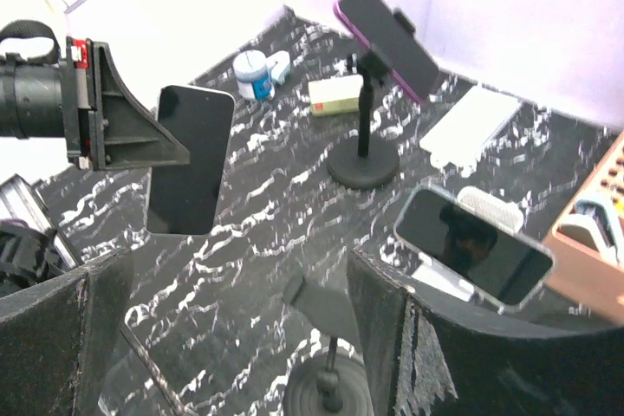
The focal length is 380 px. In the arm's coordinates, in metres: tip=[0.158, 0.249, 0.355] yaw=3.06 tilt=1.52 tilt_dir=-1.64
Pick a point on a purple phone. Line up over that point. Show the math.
Purple phone: pixel (366, 16)
Going straight down, the gripper lands at: (313, 404)
Error right in the picture ≈ 0.112 m
Error up in the picture ≈ 0.328 m
Picture right, in the arm's axes = (cos(yaw), sin(yaw)) = (cos(3.06), sin(3.06)) = (-0.997, 0.082)
Picture up, in the arm's axes = (-sin(yaw), cos(yaw)) = (-0.082, -0.997)
Move = error right * picture right + error up * picture up = 0.112 * (-0.997, 0.082) + 0.328 * (-0.082, -0.997) = (-0.139, -0.318) m
Goal = tip + move = (0.158, 0.249) + (-0.139, -0.318) = (0.019, -0.069) m
Distance to move = sqrt((-0.139)^2 + (-0.318)^2) = 0.347 m
Already lined up (within 0.02 m)? 0.347 >= 0.02, so no
